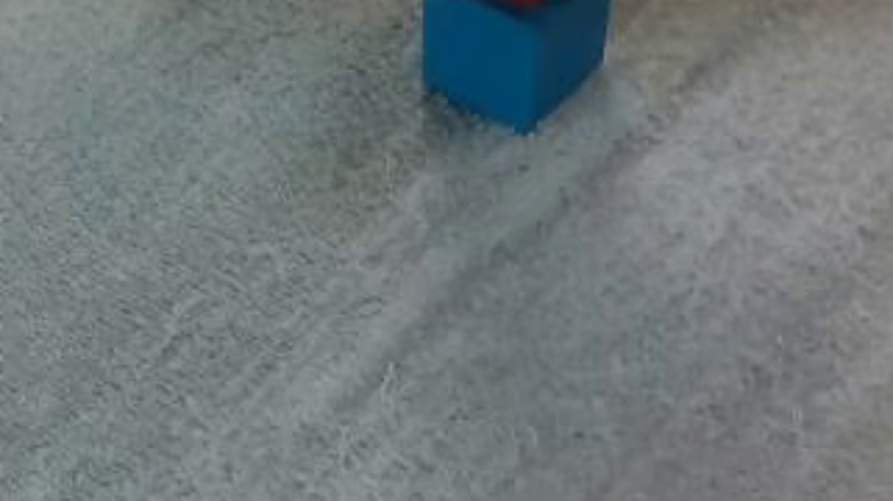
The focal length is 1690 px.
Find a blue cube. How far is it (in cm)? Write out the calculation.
Position in the image: (504, 59)
Edges: (424, 37), (605, 37)
Size in the image = 605 - 424 = 181 px
Real size ~ 5.0 cm
Depth = focal length * real size / size in the image = 1690 * 5.0 / 181 = 46.7 cm
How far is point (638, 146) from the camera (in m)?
0.462
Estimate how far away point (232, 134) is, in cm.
47.4
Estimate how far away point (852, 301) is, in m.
0.427
